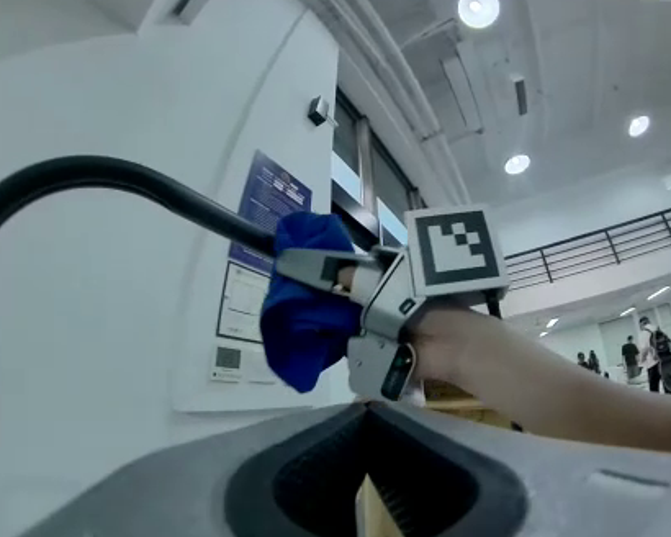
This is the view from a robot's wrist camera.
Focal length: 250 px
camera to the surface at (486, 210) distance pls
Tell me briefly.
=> 0.16 meters, roughly.
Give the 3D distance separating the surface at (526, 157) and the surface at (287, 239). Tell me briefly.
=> I get 5.55 meters.
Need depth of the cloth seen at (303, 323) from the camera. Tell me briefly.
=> About 0.21 meters from the camera.
